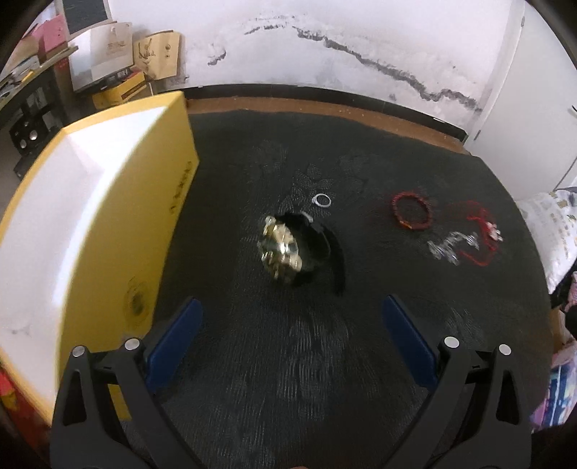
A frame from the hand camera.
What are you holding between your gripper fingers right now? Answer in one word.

Nothing

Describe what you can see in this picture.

Your two dark gripper fingers reach over a black surface with a shiny dark and gold object in the middle, a few small ring-like and stringy items beyond it, and a yellow-sided box with a white interior on the left.

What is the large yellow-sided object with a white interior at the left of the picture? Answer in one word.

Box

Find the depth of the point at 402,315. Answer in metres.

0.085 meters

